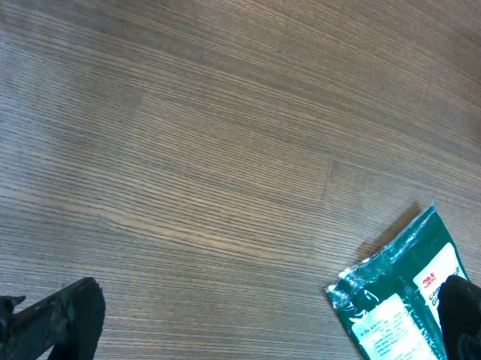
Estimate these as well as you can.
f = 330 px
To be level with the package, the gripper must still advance 5.7 inches.
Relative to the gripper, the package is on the right.
